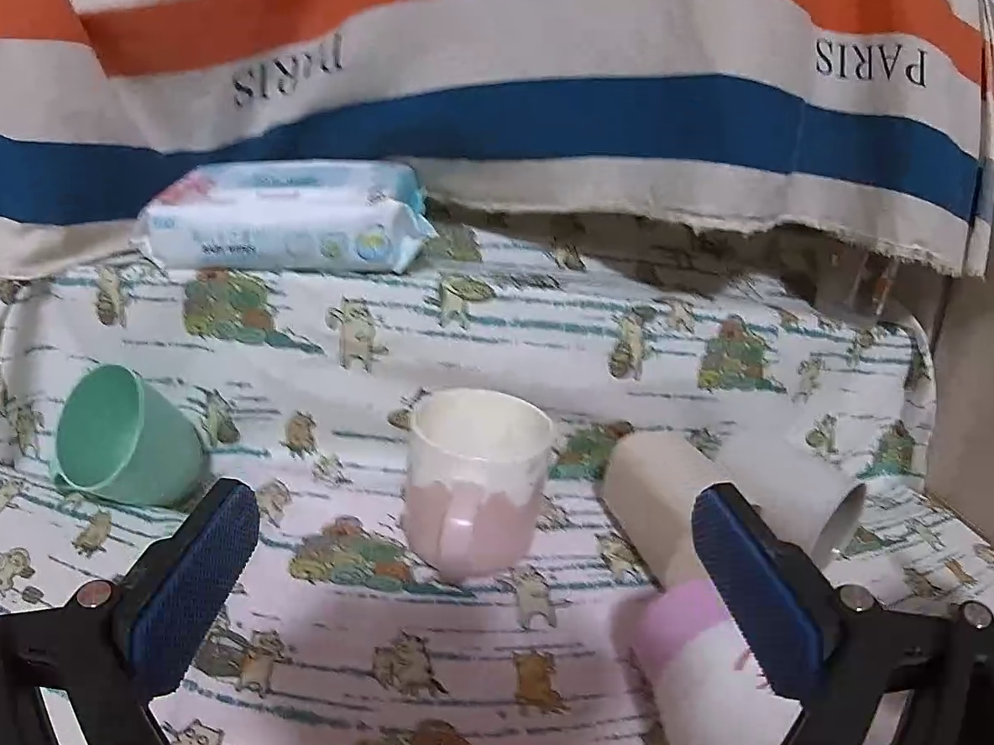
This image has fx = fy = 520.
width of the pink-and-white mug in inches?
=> 3.0 inches.
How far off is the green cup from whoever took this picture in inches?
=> 11.9 inches.
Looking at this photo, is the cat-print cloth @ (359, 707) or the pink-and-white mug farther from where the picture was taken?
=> The pink-and-white mug.
